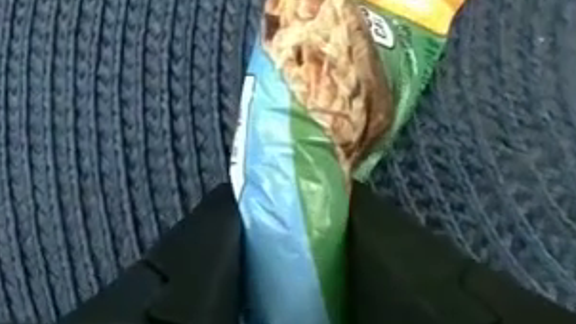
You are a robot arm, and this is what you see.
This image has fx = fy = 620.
Q1. Quick one: depth of the green-and-orange wrapped granola bar at pixel 336,119?
1: 9 cm
2: 14 cm
3: 6 cm
4: 22 cm
A1. 1

Q2. Depth reading at the spot at 536,195?
1: 11 cm
2: 24 cm
3: 51 cm
A2. 1

Q3. Looking at this photo, what's the depth of the spot at 56,244?
1: 25 cm
2: 12 cm
A3. 2

Q4. Depth estimate for the spot at 176,42, please.
1: 12 cm
2: 6 cm
A4. 1

Q5. Tell me whether the spot at 258,283 is closer to the camera than the spot at 527,54.
1: No
2: Yes
A5. 2

Q6. What's the range from the camera to the spot at 397,107?
1: 10 cm
2: 14 cm
A6. 1

Q7. how far is it the green-and-orange wrapped granola bar at pixel 336,119 to the spot at 56,244
A7. 6 cm

Q8. How far does the camera sit from the spot at 243,20?
1: 11 cm
2: 24 cm
3: 17 cm
A8. 1

